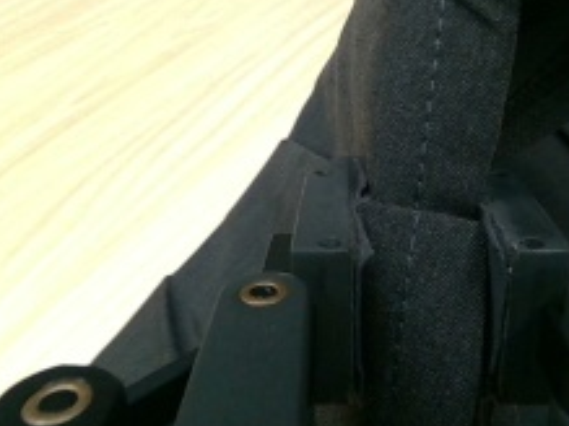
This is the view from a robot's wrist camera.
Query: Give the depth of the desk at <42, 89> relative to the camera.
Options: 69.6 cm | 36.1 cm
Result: 36.1 cm
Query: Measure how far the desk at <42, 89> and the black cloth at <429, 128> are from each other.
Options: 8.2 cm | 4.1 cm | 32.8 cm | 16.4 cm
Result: 32.8 cm
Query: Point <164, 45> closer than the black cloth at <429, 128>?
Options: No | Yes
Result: No
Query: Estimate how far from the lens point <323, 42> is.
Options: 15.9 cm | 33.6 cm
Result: 33.6 cm
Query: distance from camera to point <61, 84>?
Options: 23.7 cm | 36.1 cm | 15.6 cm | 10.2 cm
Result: 36.1 cm
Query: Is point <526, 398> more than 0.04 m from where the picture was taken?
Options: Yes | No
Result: Yes
